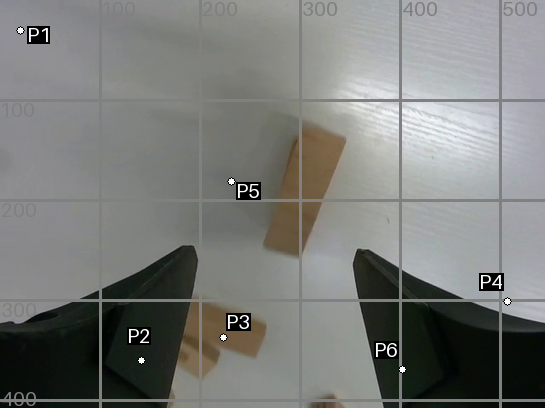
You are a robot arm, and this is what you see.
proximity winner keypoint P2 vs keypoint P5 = keypoint P2
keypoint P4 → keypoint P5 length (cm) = 21.7
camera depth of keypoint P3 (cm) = 25.8
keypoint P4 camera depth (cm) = 24.1
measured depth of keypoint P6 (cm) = 9.2
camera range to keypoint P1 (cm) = 20.8
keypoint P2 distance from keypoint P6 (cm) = 7.2
